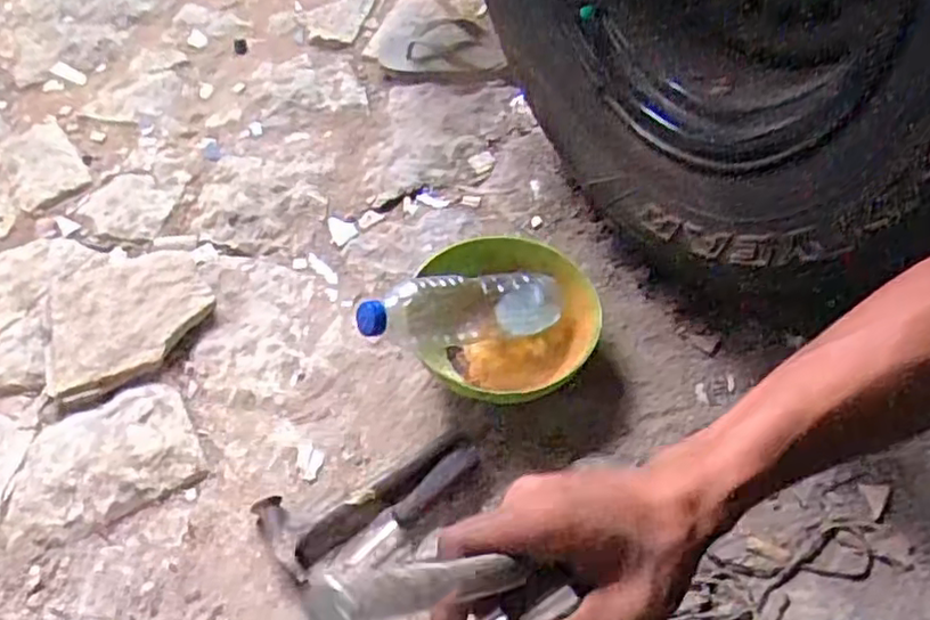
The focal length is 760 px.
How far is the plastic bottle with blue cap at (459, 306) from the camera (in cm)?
73.8
